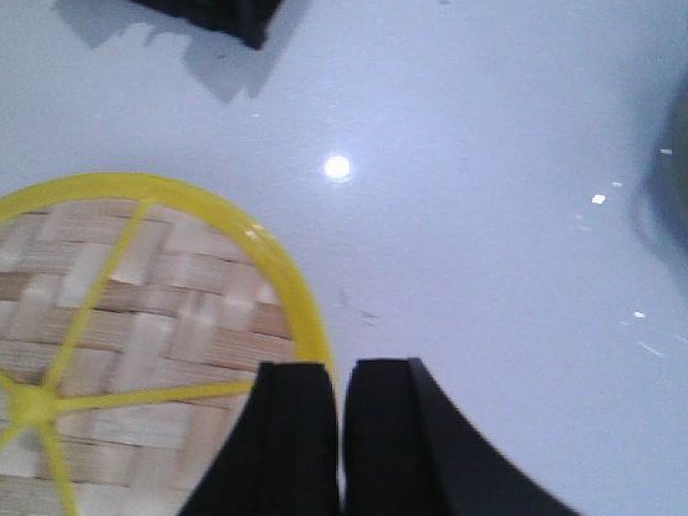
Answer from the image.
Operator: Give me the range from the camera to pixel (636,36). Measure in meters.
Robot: 0.476 m or so.
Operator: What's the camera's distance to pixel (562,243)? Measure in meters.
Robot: 0.423 m.
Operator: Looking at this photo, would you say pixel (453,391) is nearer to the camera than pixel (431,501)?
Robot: nope
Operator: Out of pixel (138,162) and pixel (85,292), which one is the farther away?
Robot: It's pixel (138,162).
